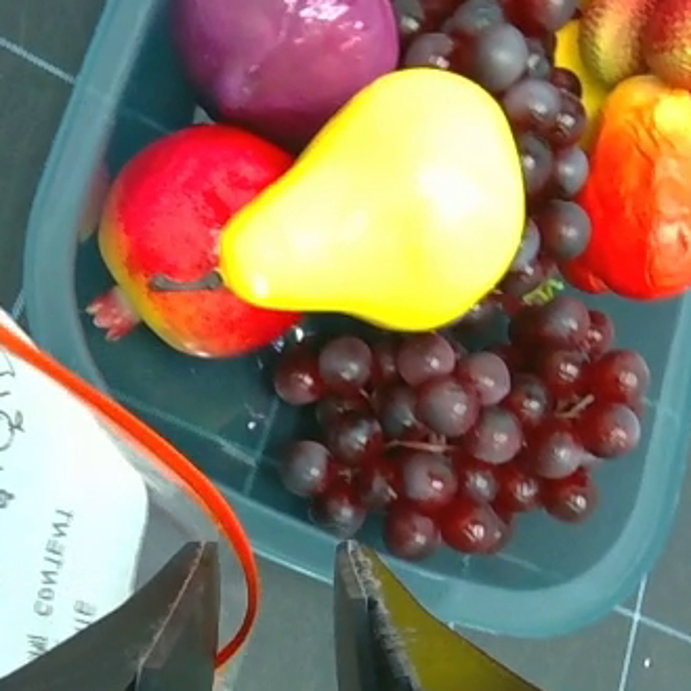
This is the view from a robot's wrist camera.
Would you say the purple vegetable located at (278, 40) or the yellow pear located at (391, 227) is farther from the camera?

the purple vegetable

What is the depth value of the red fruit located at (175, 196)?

0.251 m

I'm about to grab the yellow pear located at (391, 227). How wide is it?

0.075 m

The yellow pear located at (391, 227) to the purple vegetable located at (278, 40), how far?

0.084 m

